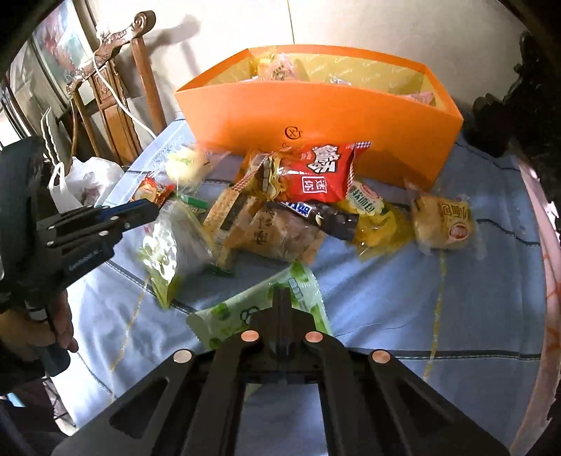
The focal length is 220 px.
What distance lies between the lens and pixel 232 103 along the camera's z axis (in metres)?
0.20

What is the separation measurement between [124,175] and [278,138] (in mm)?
309

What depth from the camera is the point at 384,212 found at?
177 millimetres

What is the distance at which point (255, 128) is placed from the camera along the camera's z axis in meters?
0.23

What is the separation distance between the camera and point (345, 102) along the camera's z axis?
0.16m

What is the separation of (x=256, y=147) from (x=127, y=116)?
525 millimetres

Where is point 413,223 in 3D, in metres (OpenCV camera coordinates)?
(0.131, -0.014, 0.186)

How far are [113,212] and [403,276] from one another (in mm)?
260

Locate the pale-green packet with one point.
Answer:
(245, 310)

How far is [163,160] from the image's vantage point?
0.31 meters

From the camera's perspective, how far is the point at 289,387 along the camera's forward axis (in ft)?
0.47

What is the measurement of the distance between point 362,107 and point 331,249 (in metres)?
0.14

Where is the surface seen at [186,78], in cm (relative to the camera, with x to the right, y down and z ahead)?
(-27.8, -46.7, 46.1)

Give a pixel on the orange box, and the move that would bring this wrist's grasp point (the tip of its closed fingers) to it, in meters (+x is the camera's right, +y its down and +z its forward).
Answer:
(315,115), offset (0.032, -0.156, 0.058)

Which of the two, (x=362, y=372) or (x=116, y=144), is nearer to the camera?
(x=362, y=372)

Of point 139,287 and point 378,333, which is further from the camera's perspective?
point 139,287

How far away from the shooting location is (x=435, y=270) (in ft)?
0.56

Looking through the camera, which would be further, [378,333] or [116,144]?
[116,144]

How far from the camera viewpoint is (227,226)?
19.1 cm
